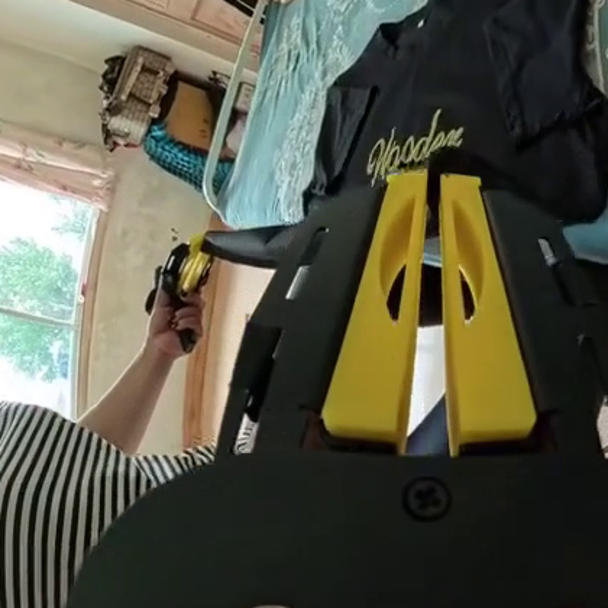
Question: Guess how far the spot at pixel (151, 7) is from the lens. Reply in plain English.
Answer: The distance between the camera and the spot at pixel (151, 7) comes out to 199.5 cm.

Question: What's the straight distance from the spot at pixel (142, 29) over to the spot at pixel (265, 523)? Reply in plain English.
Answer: The distance from the spot at pixel (142, 29) to the spot at pixel (265, 523) is 284.5 cm.

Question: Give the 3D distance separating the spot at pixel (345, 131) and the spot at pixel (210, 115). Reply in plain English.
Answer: The Euclidean distance from the spot at pixel (345, 131) to the spot at pixel (210, 115) measures 240.7 cm.

